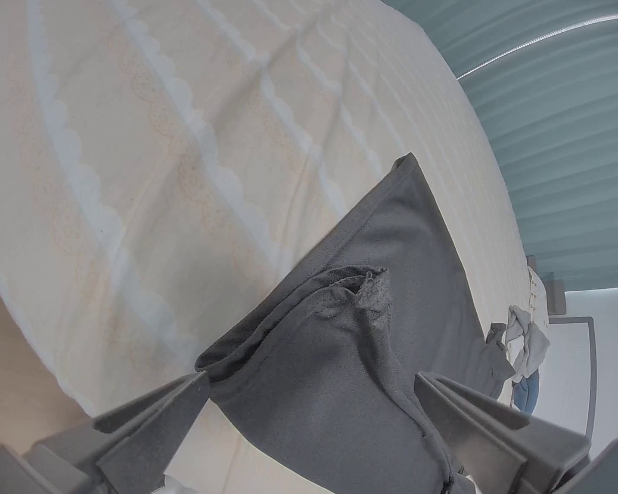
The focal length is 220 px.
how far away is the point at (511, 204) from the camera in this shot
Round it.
approx. 91 centimetres
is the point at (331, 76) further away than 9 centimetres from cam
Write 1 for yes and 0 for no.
1
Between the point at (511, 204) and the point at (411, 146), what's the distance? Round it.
approx. 112 centimetres
